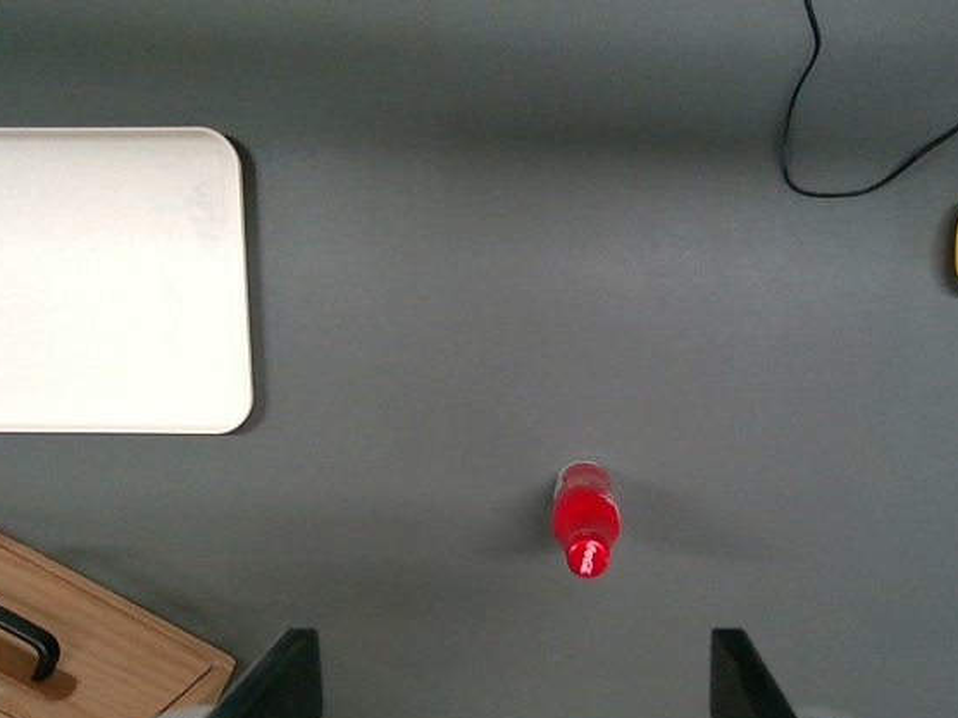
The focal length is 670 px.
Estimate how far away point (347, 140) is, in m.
0.58
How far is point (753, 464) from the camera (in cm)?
60.6
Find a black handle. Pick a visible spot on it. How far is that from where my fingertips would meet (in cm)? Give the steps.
Where the fingertips would meet: pixel (507, 641), depth ≈ 15.5 cm
Black handle: pixel (2, 618), depth ≈ 50.0 cm
Ahead = object depth - fingertip depth = 50.0 - 15.5 = 34.5 cm
Right of the fingertips ≈ -40.6 cm
Down from the fingertips ≈ 10.3 cm
Straight-line distance = √(ahead² + right² + down²) = √(34.5² + (-40.6)² + 10.3²) = 54.3 cm
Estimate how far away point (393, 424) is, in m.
0.61
